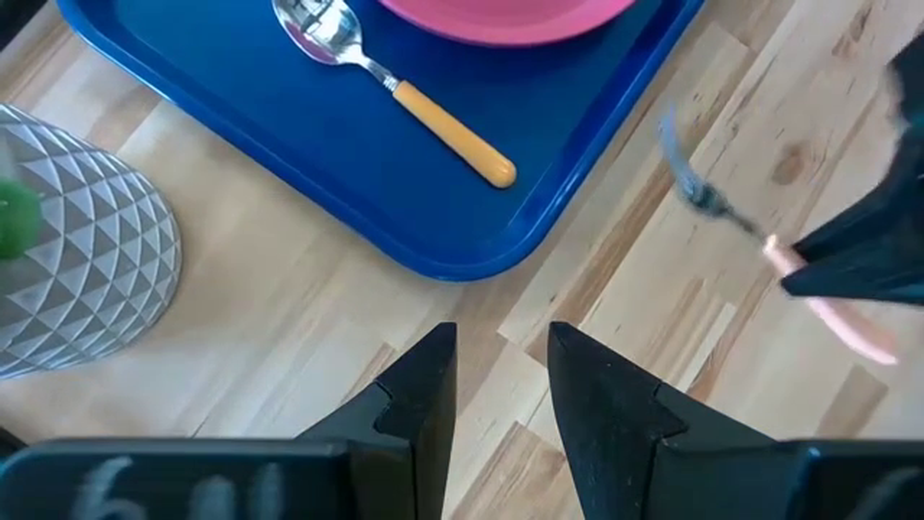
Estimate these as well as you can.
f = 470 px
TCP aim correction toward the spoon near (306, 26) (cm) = 11.2 left; 9.7 up
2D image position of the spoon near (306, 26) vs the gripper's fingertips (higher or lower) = higher
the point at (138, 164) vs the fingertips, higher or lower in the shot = higher
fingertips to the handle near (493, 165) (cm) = 21.7
